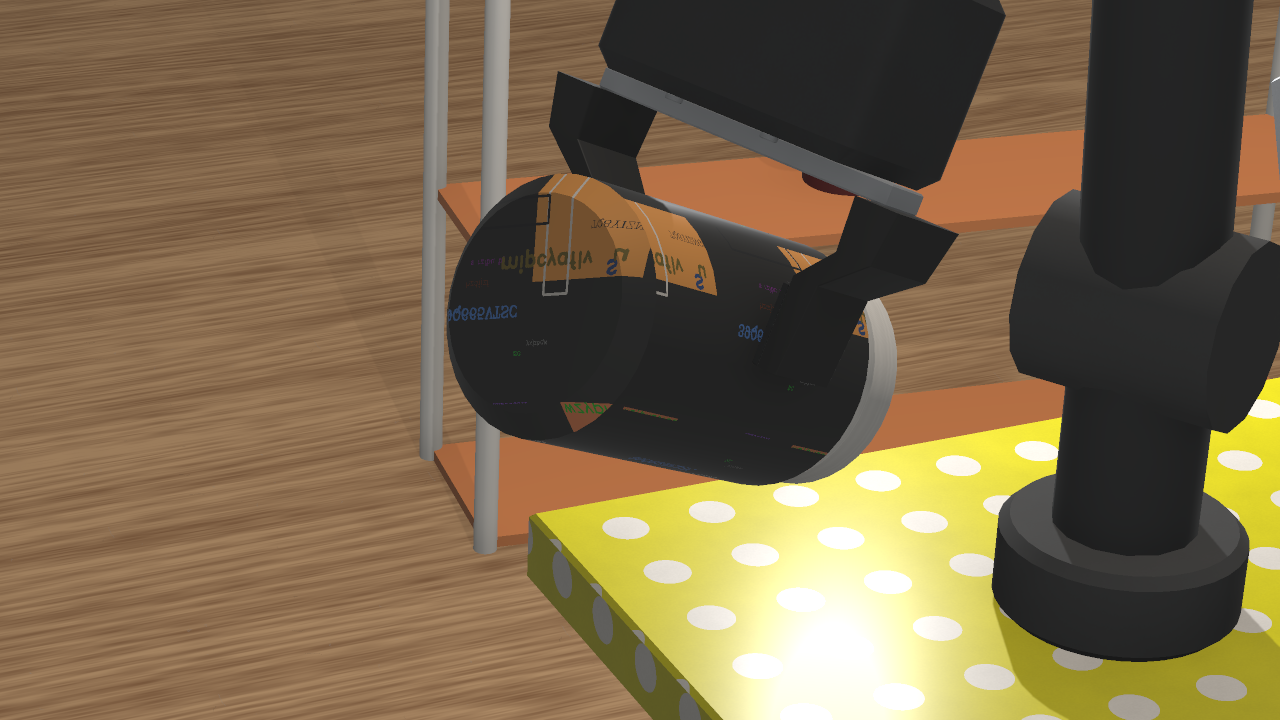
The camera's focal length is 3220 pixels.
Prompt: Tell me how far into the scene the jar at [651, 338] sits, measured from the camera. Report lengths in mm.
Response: 792 mm.

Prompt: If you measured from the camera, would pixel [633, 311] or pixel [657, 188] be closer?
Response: Pixel [633, 311].

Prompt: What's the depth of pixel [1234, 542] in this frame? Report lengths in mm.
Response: 1170 mm.

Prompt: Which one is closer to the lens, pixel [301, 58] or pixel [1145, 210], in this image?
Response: Pixel [1145, 210].

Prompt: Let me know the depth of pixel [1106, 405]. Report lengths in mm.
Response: 1137 mm.

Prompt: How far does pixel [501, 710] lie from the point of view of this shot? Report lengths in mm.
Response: 2281 mm.

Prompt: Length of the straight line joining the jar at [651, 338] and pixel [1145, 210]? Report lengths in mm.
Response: 352 mm.

